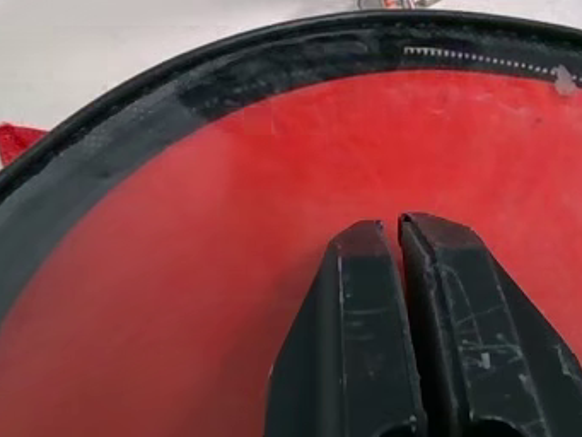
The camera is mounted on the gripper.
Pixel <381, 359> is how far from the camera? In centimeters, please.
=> 6.7 cm
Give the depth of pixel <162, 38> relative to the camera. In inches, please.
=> 7.2 in
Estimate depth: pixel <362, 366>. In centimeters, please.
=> 6.6 cm
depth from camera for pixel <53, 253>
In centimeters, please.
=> 11.9 cm
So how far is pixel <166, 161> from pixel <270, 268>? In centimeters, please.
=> 3.2 cm
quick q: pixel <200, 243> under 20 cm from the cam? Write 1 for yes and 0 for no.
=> 1
